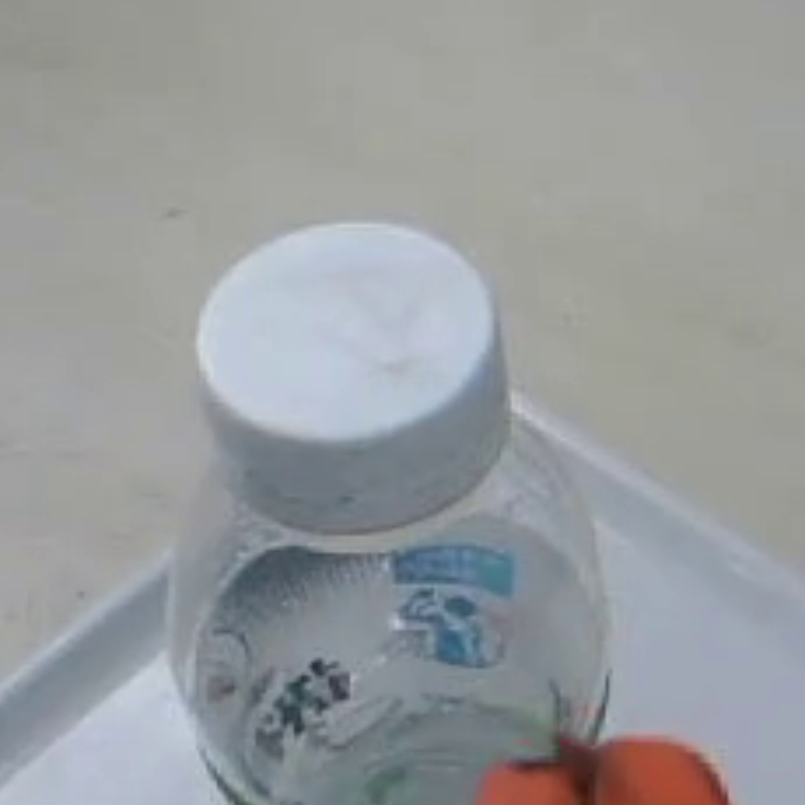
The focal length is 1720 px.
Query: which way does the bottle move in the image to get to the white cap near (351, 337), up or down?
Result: up
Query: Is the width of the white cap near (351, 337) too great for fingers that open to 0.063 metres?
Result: no
